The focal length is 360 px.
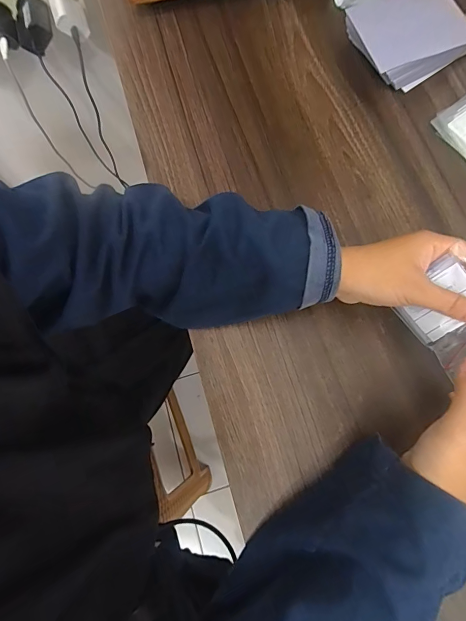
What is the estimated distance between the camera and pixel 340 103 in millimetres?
366

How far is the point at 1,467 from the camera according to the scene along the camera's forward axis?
0.220 metres

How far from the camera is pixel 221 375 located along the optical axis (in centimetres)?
30.0

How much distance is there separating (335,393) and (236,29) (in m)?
0.390

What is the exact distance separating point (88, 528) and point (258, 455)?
0.134 meters

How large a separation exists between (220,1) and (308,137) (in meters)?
0.189

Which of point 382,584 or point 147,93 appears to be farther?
point 147,93

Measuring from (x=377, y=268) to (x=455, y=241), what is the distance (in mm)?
60

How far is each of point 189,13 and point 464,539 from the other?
0.525 metres

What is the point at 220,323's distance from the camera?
0.299 m

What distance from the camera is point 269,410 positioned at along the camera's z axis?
293 millimetres

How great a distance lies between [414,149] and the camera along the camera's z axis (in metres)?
0.355

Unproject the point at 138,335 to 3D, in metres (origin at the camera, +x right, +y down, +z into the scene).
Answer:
(-0.127, 0.033, 0.478)

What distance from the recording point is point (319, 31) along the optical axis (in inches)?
15.26

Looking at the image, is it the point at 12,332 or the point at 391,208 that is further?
the point at 391,208

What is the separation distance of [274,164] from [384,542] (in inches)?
12.37

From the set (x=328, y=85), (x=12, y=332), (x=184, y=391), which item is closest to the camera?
(x=12, y=332)

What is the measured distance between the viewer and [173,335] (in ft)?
1.605

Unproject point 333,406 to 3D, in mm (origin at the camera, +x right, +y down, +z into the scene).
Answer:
(81, 78, 293)

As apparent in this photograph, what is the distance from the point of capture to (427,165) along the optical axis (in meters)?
0.350

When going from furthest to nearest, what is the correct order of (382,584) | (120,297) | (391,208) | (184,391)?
(184,391) > (391,208) > (120,297) > (382,584)

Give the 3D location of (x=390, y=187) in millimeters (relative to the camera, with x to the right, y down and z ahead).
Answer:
(153, -120, 344)
